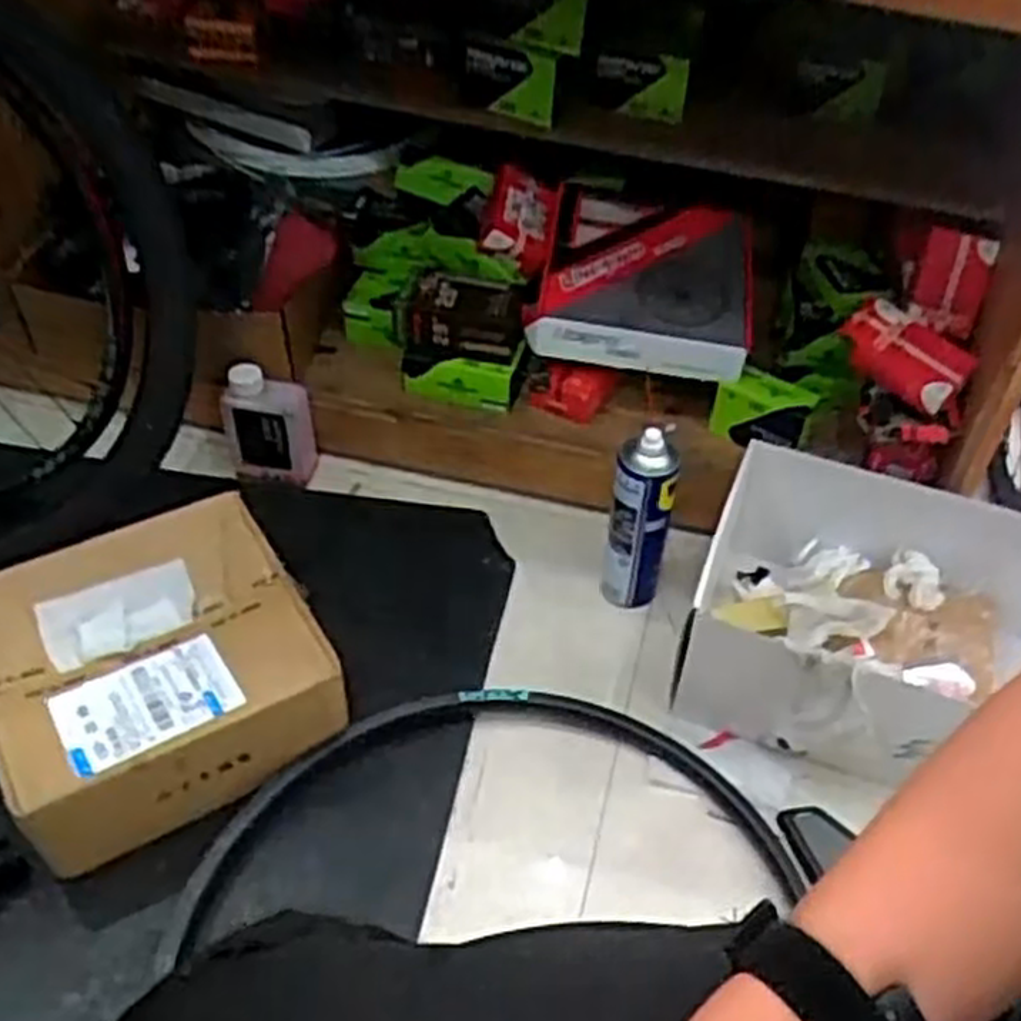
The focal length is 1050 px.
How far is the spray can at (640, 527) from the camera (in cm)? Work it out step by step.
Endpoints: (653, 424), (626, 608)
True size ≈ 20.0 cm
Apparent size = √((653 - 626)² + (608 - 424)²) = 186 px
Depth = focal length × true size / apparent size = 1050 × 20.0 / 186 = 112.9 cm
